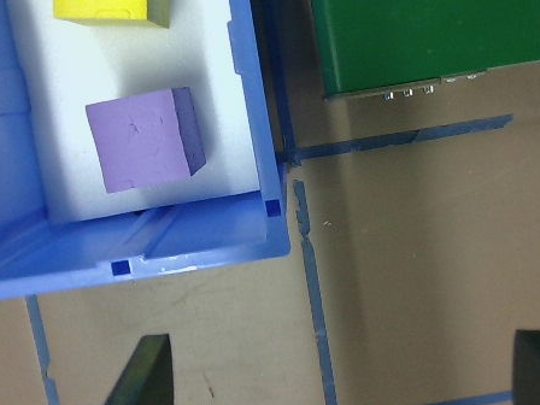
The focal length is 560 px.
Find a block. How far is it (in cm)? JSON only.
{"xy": [145, 133], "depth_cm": 36.3}
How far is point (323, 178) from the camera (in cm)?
44.7
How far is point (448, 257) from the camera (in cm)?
45.1
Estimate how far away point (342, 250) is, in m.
0.451
